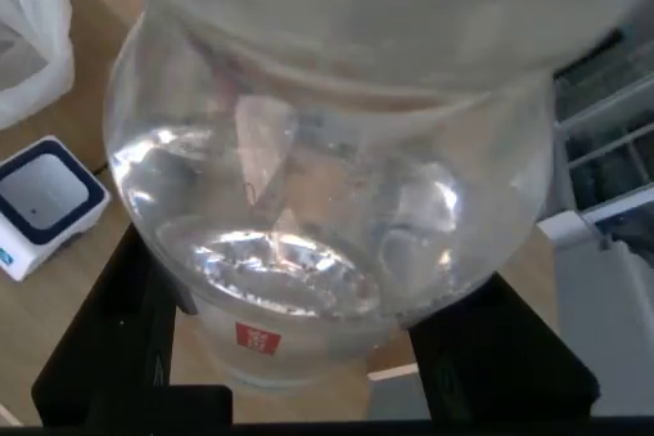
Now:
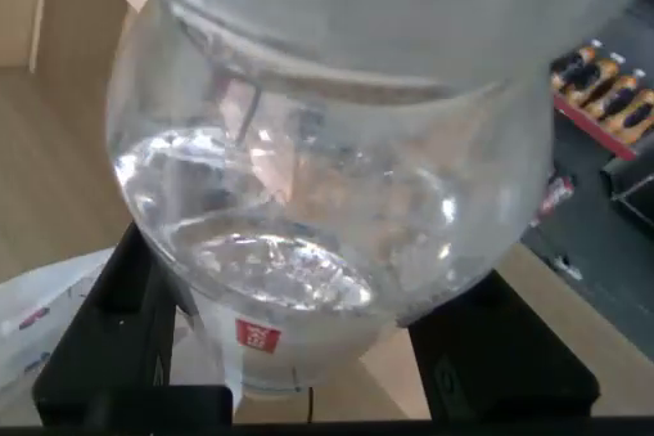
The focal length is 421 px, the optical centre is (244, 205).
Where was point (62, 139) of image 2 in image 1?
out of view
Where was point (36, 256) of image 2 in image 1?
out of view
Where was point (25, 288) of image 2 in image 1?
out of view
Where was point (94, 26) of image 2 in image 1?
out of view
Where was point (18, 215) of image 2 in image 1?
out of view
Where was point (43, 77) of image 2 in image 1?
out of view
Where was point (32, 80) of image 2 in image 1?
out of view
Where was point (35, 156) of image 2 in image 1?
out of view
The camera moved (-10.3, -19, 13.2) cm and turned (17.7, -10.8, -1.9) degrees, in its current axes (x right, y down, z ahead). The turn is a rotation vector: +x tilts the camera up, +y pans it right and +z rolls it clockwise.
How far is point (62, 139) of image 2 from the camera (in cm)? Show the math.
Match in image 1: out of view, so can't triangulate
Depth: about 60.0 cm
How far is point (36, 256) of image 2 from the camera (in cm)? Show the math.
Match in image 1: out of view, so can't triangulate
Depth: about 47.1 cm
